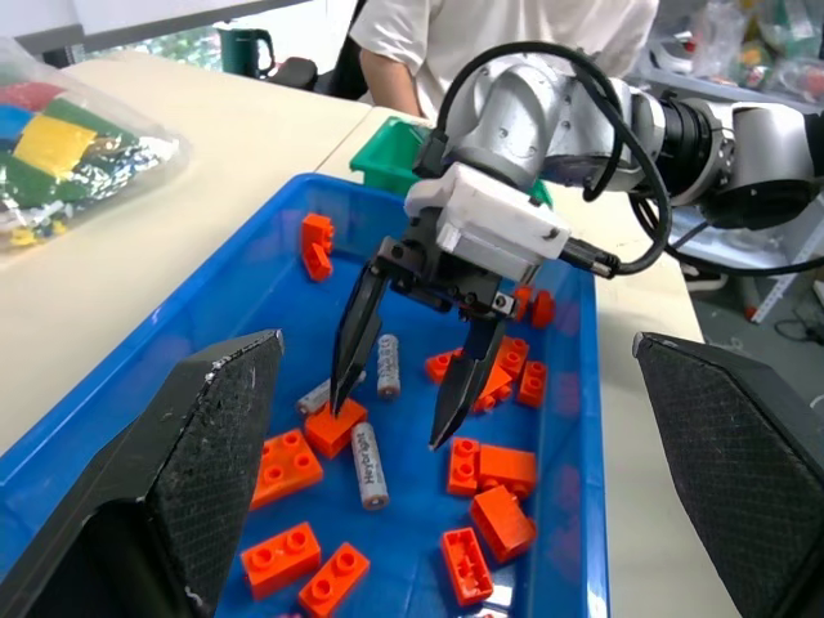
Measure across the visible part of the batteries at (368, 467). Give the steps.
Actual size: about 4.4 cm
Endpoints: (360, 424), (377, 509)
Apparent size = sqrt((377 - 360)^2 + (509 - 424)^2) = 87 px
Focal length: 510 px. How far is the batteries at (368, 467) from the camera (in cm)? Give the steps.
Depth = focal length * actual size / apparent size = 510 * 4.4 / 87 = 25.8 cm
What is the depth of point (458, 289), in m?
0.241
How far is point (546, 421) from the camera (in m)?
0.295
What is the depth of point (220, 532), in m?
0.071
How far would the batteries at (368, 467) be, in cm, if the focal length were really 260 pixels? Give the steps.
Depth = focal length * actual size / apparent size = 260 * 4.4 / 87 = 13.1 cm
